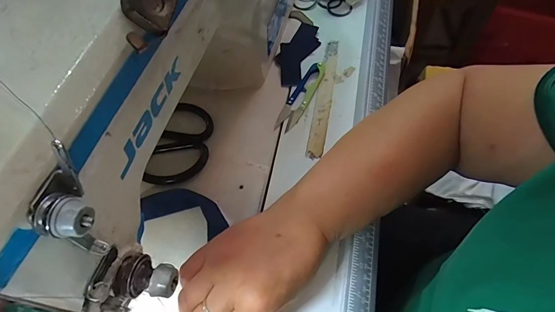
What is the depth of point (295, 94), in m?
0.398
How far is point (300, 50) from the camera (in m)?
0.435
